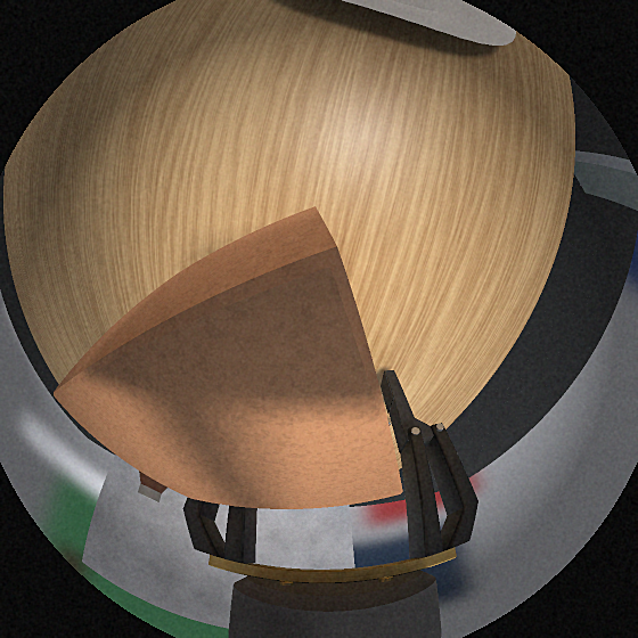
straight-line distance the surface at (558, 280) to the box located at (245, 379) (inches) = 69.7
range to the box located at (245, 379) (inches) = 0.7
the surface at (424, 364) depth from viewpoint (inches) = 5.8
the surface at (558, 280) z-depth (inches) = 30.6
